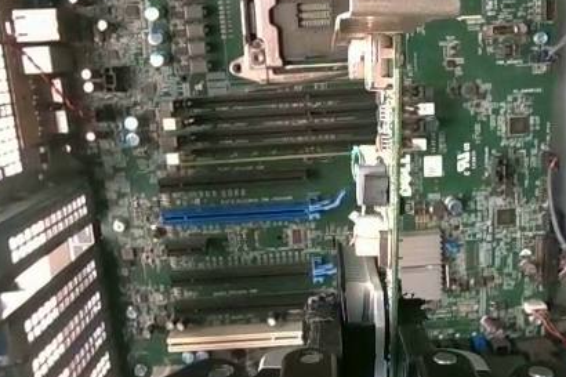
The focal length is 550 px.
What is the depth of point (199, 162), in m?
0.296
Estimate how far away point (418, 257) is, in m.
0.341
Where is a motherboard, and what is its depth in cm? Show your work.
Position in the image: (304, 36)
Opposite edges: (57, 121), (549, 100)
Span in pixels = √((549 - 57)² + (121 - 100)²) = 492 px
Physical span ≈ 29.3 cm
Depth = focal length × physical span / span in pixels = 550 × 29.3 / 492 = 32.8 cm
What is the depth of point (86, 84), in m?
0.311
